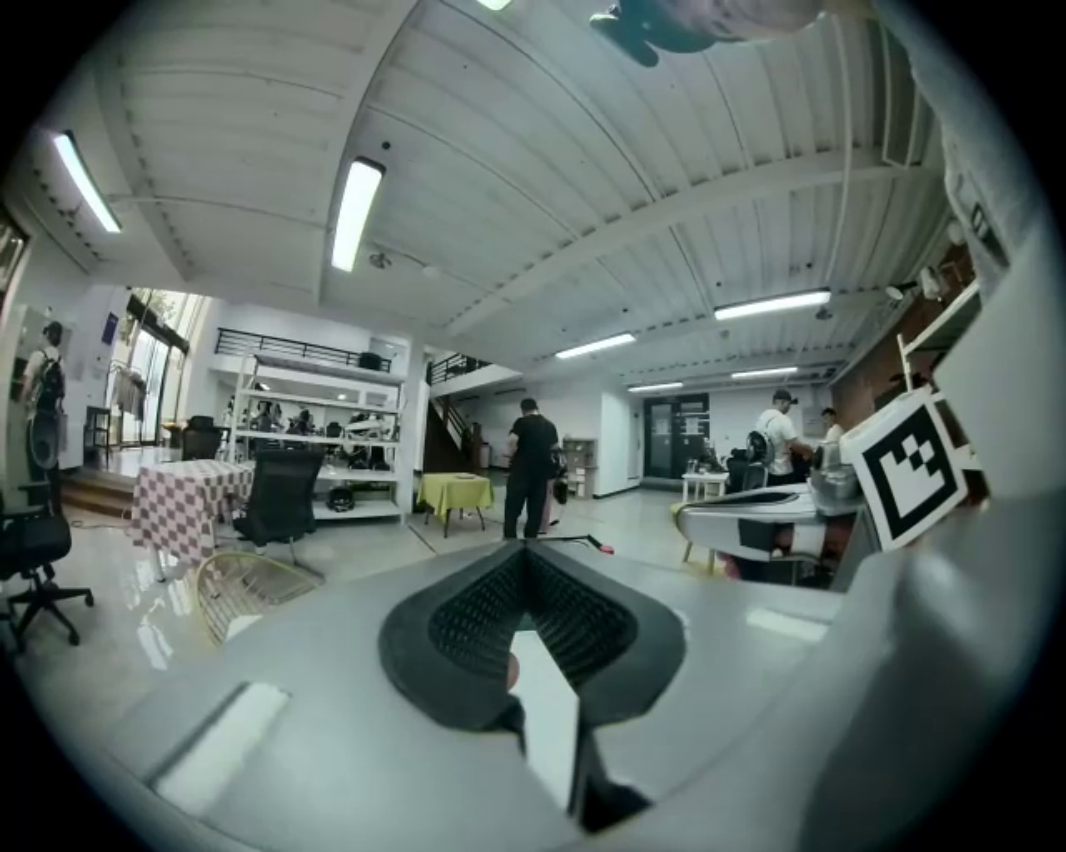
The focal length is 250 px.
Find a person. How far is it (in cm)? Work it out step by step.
Position in the image: (535, 471)
Edges: (511, 467), (555, 471)
Apparent size = √((555 - 511)² + (471 - 467)²) = 44 px
Real size ≈ 49.1 cm
Depth = focal length × real size / apparent size = 250 × 49.1 / 44 = 279.0 cm
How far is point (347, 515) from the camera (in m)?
2.44
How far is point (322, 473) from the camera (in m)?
2.44
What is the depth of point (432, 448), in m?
6.11
